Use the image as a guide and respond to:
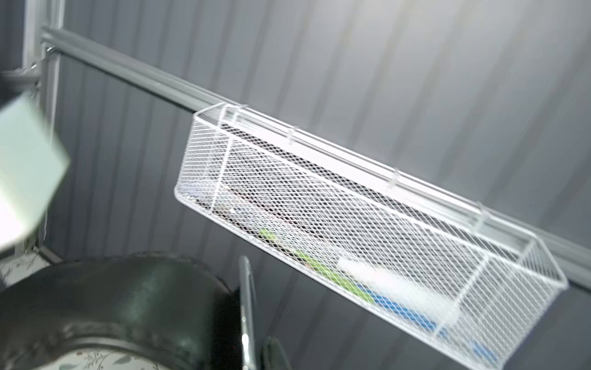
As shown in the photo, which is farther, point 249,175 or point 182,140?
point 182,140

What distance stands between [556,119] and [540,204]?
0.090m

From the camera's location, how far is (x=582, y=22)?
1.200 ft

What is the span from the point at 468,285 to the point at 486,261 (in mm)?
29

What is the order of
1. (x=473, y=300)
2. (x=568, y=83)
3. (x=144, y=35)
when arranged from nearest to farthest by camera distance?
(x=473, y=300) → (x=568, y=83) → (x=144, y=35)

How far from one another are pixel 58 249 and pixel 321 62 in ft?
2.365

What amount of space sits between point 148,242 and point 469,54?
1.900 ft

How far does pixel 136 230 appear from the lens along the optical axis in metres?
0.583

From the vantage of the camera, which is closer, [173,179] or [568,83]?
[568,83]

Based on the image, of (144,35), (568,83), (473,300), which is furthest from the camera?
(144,35)

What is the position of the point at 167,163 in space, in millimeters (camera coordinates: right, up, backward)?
(-238, 37, -529)

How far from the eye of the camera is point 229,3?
43.9 centimetres

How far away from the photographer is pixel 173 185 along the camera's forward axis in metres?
0.536

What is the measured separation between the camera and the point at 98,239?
0.618 meters

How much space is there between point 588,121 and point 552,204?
0.087m

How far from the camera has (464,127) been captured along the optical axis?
0.410 metres

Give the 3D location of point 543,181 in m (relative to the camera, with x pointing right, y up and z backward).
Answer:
(0.269, 0.005, -0.406)

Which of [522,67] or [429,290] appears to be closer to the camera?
[429,290]

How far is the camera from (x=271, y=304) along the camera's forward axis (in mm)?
534

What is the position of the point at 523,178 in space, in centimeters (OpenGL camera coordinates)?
(25.3, 0.8, -41.0)

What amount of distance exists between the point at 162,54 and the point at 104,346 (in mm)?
519

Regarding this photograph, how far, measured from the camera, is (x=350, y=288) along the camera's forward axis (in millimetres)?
360

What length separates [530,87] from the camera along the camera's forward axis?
0.387 metres
